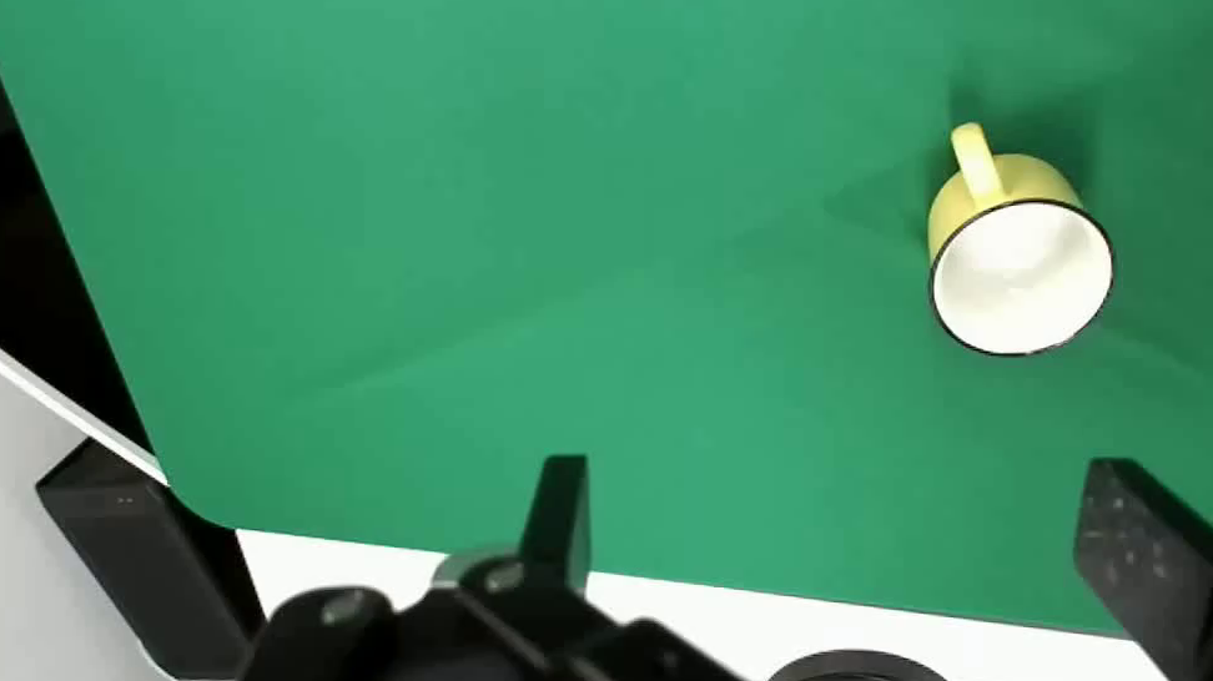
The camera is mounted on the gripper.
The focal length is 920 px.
**Question:** From this photo, how wide is the mug (m)? Leave out the unit.
**Answer:** 0.105

**Question:** Quick one: depth of the mug (m)? Leave out the unit.
**Answer:** 0.555

